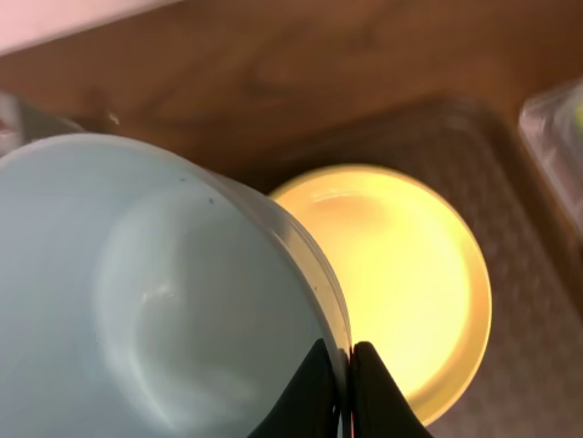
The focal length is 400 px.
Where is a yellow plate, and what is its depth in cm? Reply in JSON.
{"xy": [395, 239], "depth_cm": 30.3}
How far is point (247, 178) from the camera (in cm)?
31.2
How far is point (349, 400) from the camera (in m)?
0.077
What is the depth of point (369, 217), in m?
0.305
